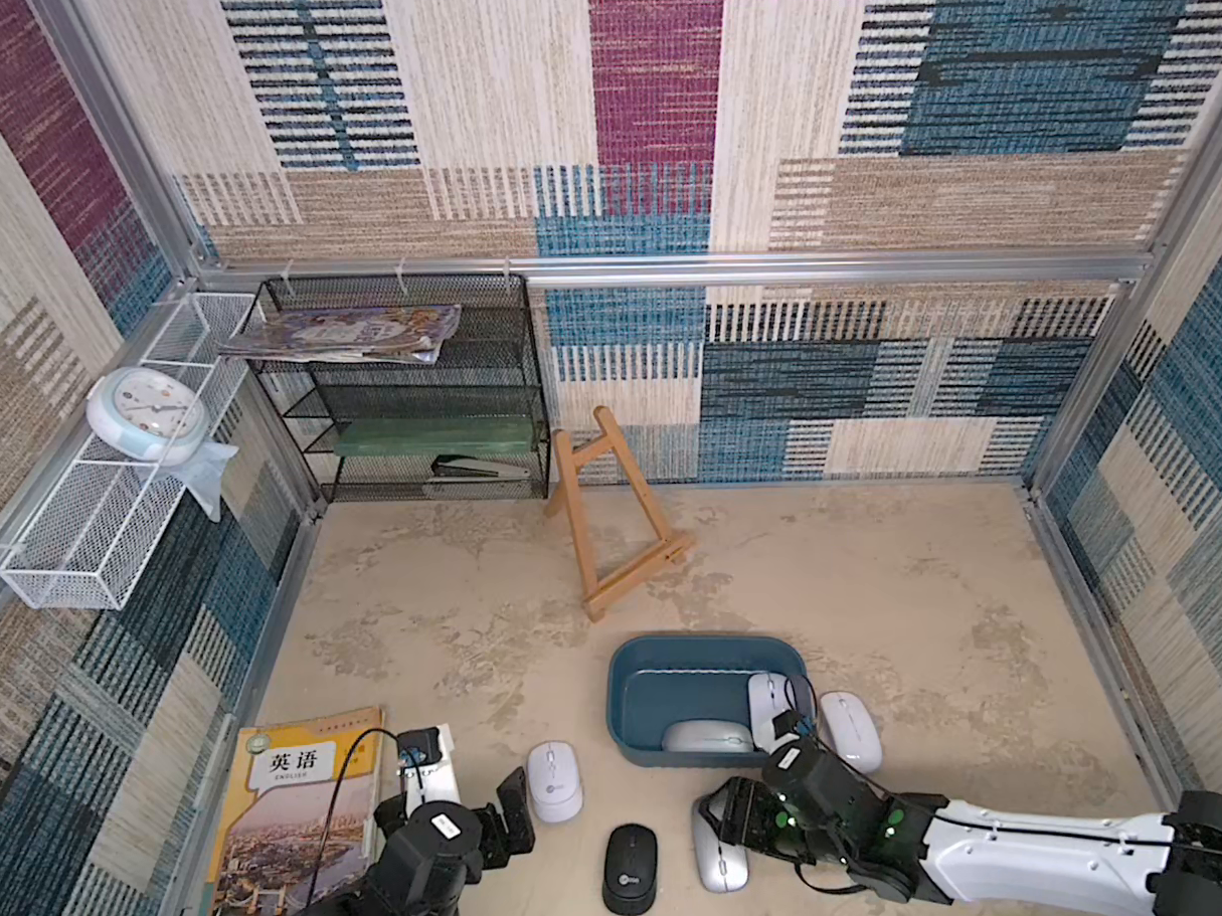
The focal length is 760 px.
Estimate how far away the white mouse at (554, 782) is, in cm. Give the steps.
Opposite edges: (554, 738), (554, 825)
Real span ≈ 10.0 cm
Span in pixels = 825 - 738 = 87 px
Distance = focal length · real span / span in pixels = 760 · 10.0 / 87 = 87.4 cm
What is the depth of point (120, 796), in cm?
81.8
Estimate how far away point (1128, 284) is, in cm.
97.6
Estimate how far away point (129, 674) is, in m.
0.835
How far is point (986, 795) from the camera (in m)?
0.910
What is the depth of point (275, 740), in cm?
94.1
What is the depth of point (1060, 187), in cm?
90.1
